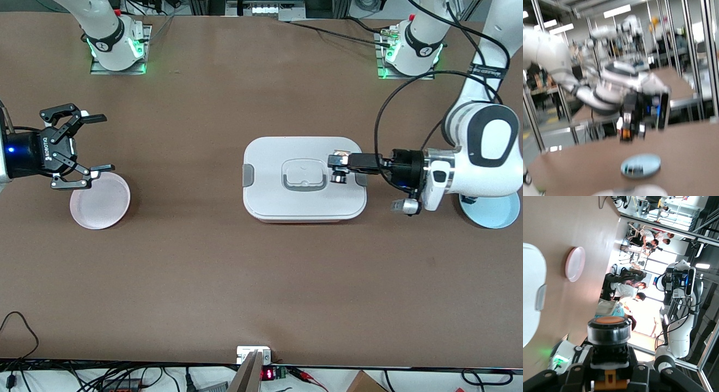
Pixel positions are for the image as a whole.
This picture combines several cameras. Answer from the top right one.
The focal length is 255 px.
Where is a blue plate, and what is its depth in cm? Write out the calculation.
Position in the image: (641, 164)
Endpoints: (621, 166), (660, 166)
Size in the image = 660 - 621 = 39 px
Physical size ~ 18.5 cm
Distance from the camera = focal length * physical size / size in the image = 255 * 18.5 / 39 = 121.0 cm
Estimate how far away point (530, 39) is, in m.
0.755
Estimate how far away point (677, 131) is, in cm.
148.6
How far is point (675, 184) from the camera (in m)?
0.982
